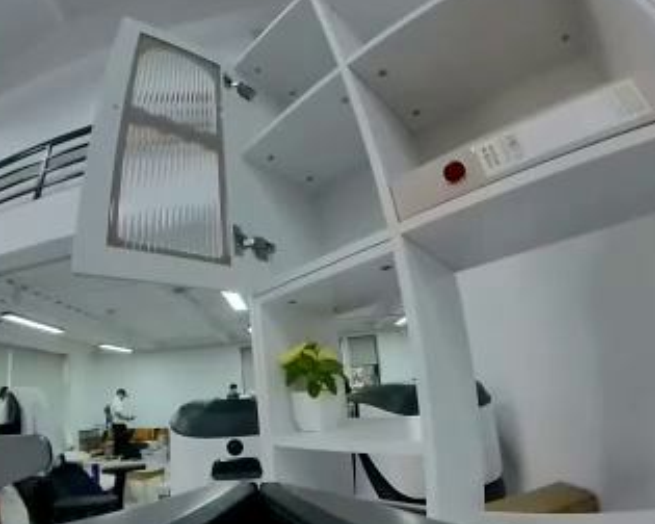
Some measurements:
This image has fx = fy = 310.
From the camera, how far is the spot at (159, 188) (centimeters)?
Approx. 47.8 centimeters.
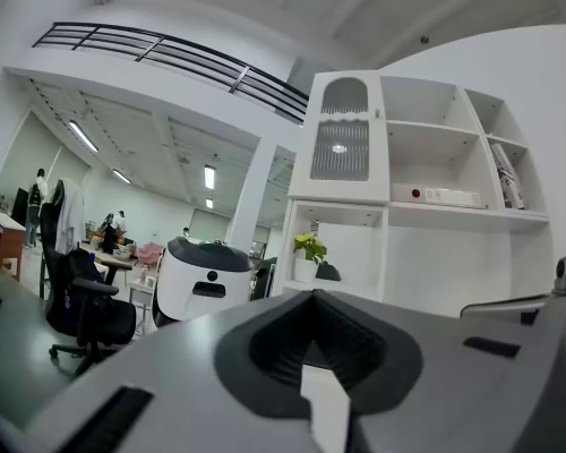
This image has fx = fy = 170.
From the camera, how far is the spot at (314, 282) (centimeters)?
Approx. 52.6 centimeters.
